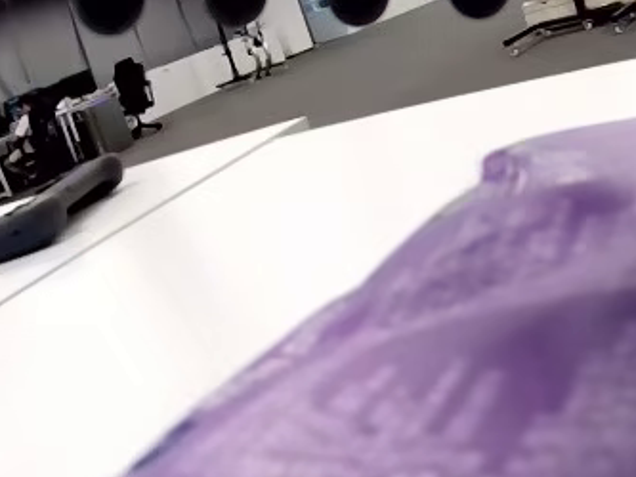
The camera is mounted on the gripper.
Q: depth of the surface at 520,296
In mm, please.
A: Somewhere near 91 millimeters.
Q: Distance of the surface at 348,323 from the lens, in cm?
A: The camera is 11.1 centimeters from the surface at 348,323.
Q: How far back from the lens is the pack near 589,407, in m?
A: Roughly 0.064 meters.
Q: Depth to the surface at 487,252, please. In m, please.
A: Somewhere near 0.107 meters.
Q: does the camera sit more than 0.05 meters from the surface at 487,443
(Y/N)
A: Y.
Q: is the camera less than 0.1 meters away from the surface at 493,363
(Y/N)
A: Y.
